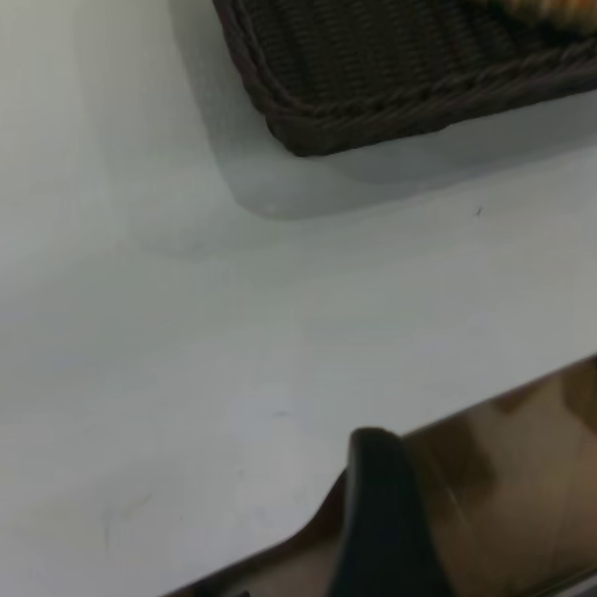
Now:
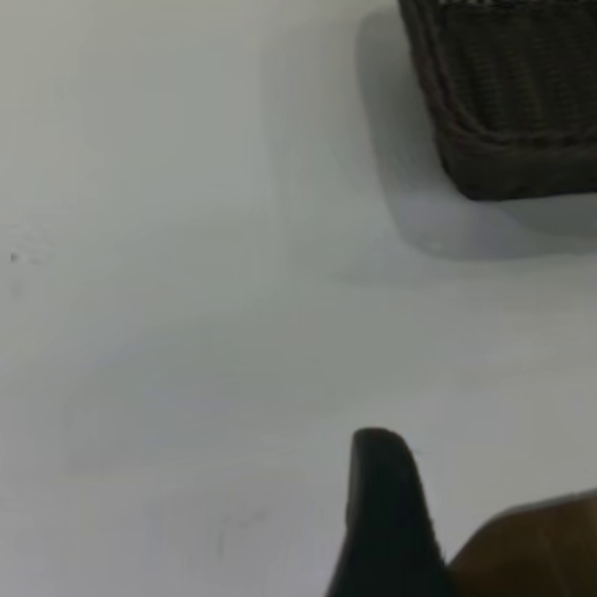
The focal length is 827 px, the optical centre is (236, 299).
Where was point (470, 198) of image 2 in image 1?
[297, 155]
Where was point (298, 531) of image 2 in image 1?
[172, 507]
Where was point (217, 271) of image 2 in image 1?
[59, 259]
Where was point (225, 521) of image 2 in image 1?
[100, 510]
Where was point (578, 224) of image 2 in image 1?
[399, 169]
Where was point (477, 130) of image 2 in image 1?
[292, 104]
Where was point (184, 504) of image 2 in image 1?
[58, 500]
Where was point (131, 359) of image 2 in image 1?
out of view
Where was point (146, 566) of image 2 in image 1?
[29, 568]
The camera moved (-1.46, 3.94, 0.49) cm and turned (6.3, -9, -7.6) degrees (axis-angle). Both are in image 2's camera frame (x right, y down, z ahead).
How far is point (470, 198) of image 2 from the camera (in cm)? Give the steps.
In image 1: (297, 155)
Lens distortion: small
With the camera's turn undone = (297, 155) rotated by (-6.3, 9, 7.6) degrees = (441, 263)
Parallax in y = 263 − 198 = 65 px
Pixels from centre = 263 − 299 = -36 px
Depth = (focal length × move down − pixels from centre × move ahead) ÷ parallax = (827 × 3.94 − (-36) × 0.49) ÷ 65 = (3258.38 − (-17.64)) ÷ 65 = 3276.02 ÷ 65 = 50.4 cm
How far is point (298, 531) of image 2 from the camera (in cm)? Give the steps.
In image 1: (172, 507)
Lens distortion: small
With the camera's turn undone = (172, 507) rotated by (-6.3, 9, 7.6) degrees = (268, 604)
Parallax in y = 604 − 531 = 73 px
Pixels from centre = 604 − 299 = 305 px
Depth = (focal length × move down − pixels from centre × move ahead) ÷ parallax = (827 × 3.94 − 305 × 0.49) ÷ 73 = (3258.38 − 149.45) ÷ 73 = 3108.93 ÷ 73 = 42.6 cm
